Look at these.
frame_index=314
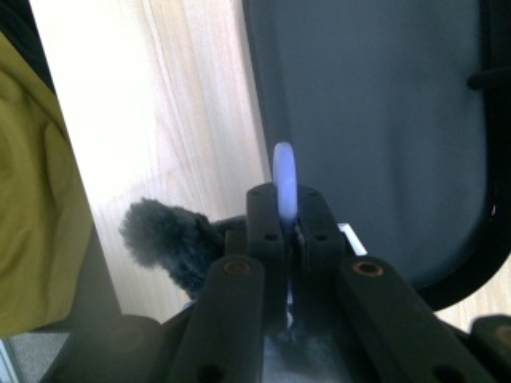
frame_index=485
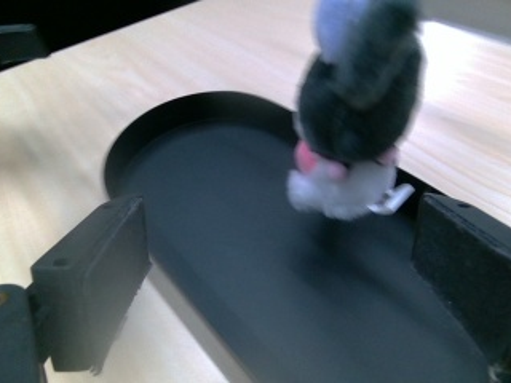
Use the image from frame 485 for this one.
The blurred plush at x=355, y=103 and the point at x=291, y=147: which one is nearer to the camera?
The blurred plush at x=355, y=103 is the nearer one.
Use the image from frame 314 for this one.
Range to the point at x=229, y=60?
Maybe 0.240 meters.
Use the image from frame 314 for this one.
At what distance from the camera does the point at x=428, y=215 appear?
Roughly 0.250 meters.
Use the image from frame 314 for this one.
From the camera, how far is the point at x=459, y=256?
0.254 meters from the camera.
